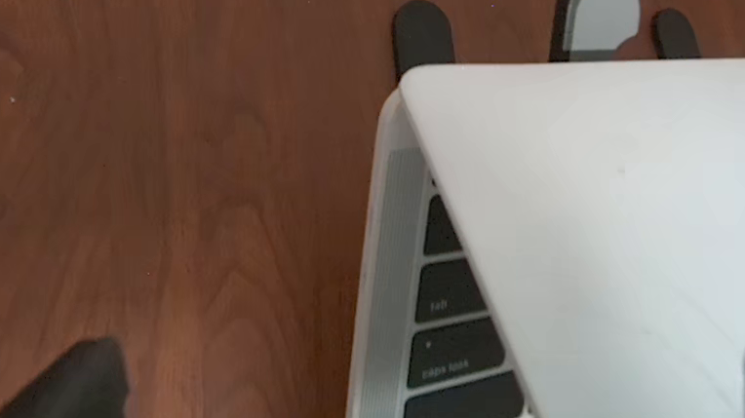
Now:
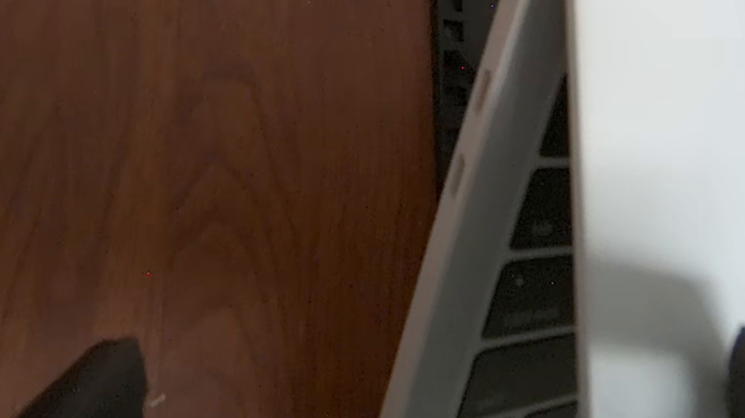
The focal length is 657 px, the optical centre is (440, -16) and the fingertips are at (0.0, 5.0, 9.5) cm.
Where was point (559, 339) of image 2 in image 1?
[476, 383]
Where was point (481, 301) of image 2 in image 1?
[401, 361]
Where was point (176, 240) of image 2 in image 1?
[209, 335]
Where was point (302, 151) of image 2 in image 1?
[302, 252]
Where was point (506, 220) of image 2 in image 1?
[408, 301]
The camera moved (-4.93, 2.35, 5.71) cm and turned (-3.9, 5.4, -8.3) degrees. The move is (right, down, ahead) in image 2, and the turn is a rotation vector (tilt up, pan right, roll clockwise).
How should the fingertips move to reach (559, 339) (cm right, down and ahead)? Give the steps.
Match in image 1: (476, 383)
Lens distortion: small
Without the rotation = (476, 383) rotated by (3.9, -5.4, 8.3) degrees = (361, 322)
Disparity in x = 361 - 559 = -198 px
Pixels from centre = 361 - 440 = -79 px
Depth = (focal length × move right - pixels from centre × move ahead) / disparity = (657 × (-4.93) - (-79) × 5.71) / (-198) = (-3239.01 - (-451.09)) / (-198) = -2787.92 / (-198) = 14.1 cm
Right of the camera ≈ 2.6 cm
Down from the camera ≈ 7.1 cm
From the fingertips = (right, down, depth) - fingertips = (2.6, 7.1, 14.1) - (0.0, 5.0, 9.5) = (2.6, 2.1, 4.6) cm
Would closing now pinch that exact spot? no
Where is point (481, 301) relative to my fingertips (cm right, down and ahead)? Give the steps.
Match in image 1: (401, 361)
Lens distortion: small
Without the rotation = (401, 361) rotated by (3.9, -5.4, 8.3) degrees = (291, 295)
Disparity in x = 291 - 481 = -190 px
Pixels from centre = 291 - 440 = -149 px
Depth = (focal length × move right - pixels from centre × move ahead) / disparity = (657 × (-4.93) - (-149) × 5.71) / (-190) = (-3239.01 - (-850.79)) / (-190) = -2388.22 / (-190) = 12.6 cm
Right of the camera ≈ 0.8 cm
Down from the camera ≈ 5.7 cm
From the fingertips = (right, down, depth) - fingertips = (0.8, 5.7, 12.6) - (0.0, 5.0, 9.5) = (0.8, 0.7, 3.1) cm
Would closing now pinch that exact spot? no
